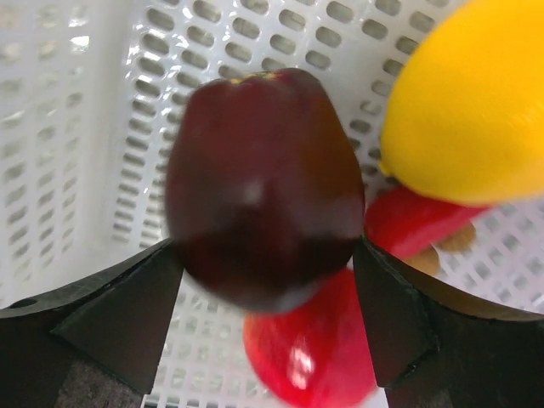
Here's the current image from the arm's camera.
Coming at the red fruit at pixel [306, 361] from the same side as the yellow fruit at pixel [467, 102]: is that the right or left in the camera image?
Right.
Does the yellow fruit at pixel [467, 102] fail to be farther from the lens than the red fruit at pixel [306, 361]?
Yes.
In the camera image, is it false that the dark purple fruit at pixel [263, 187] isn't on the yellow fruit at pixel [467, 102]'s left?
Yes.
